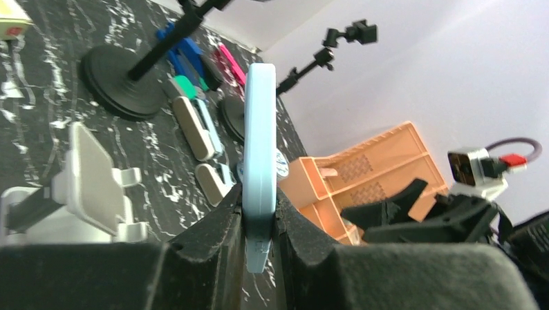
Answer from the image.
- Depth check: is the point at (252, 186) in front of the point at (318, 80) from the camera's point of view?
- yep
- Tell me if the point at (246, 50) is beyond 500 mm from the camera.
- yep
- i need the depth for the point at (178, 125)
Tell me briefly.
- Roughly 452 mm from the viewpoint.
- Find the depth of the point at (422, 206). Tell me briefly.
- I'd say 737 mm.
- What's the camera's distance to the point at (310, 3)? Tell me briefly.
- Roughly 836 mm from the viewpoint.
- What is the distance between the camera and the point at (523, 77)? Tell me briefly.
- Somewhere near 664 mm.
- Between the point at (252, 186) and the point at (422, 206), how far is it? Tell me briefly.
- 738 mm or so.
- How far does the point at (310, 3) sit from the point at (523, 77)? Tell me briefly.
- Straight line: 537 mm.
